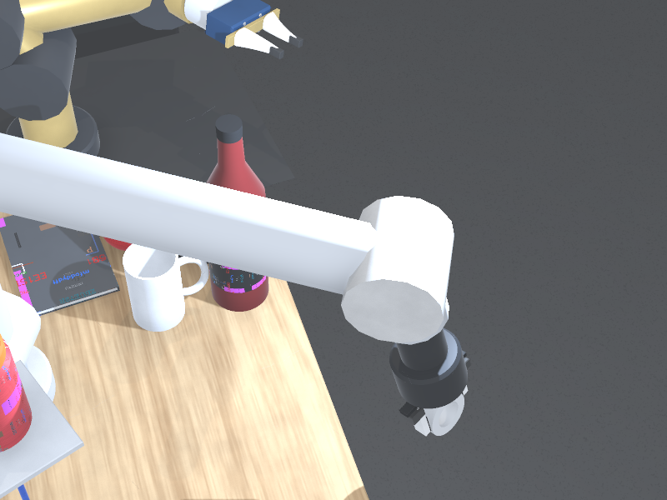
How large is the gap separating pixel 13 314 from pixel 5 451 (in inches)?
12.21

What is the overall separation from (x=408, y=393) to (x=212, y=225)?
0.951 ft

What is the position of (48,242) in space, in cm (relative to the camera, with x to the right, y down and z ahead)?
(-38.7, -1.0, 150.0)

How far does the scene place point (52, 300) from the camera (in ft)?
4.71

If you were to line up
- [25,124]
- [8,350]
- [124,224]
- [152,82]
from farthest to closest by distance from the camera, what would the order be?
[152,82] > [25,124] > [124,224] > [8,350]

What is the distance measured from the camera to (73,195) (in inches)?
39.44

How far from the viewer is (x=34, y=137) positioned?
155.8cm

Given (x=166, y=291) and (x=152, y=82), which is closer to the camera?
(x=166, y=291)

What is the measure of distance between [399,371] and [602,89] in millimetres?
2080

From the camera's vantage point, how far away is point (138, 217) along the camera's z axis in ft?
3.30

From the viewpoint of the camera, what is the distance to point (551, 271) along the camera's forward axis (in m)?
2.60

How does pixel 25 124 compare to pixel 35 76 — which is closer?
pixel 35 76

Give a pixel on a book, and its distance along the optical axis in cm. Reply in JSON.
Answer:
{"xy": [56, 264], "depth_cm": 147.6}

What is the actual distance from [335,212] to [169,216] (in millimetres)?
1712

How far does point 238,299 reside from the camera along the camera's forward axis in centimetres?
142.4

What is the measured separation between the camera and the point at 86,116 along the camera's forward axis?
1.62m

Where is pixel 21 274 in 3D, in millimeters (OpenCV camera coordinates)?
(-414, 33, 1463)

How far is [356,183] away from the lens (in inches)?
109.11
